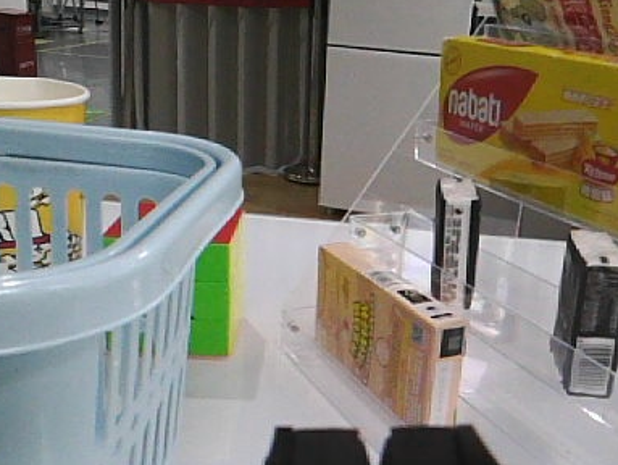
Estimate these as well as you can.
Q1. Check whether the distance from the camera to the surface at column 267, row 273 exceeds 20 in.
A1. Yep

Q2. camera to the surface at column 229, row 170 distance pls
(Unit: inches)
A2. 14.6 in

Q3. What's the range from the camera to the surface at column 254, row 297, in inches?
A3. 27.3 in

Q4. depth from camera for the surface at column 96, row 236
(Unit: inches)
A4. 17.0 in

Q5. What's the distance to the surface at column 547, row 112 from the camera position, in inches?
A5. 18.8 in

